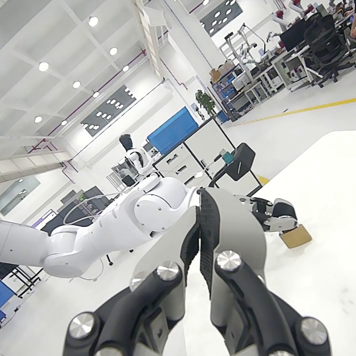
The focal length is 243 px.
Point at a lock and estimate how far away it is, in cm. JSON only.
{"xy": [297, 237], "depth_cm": 41.5}
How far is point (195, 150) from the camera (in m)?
1.759
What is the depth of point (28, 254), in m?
0.516
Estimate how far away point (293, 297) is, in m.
0.352
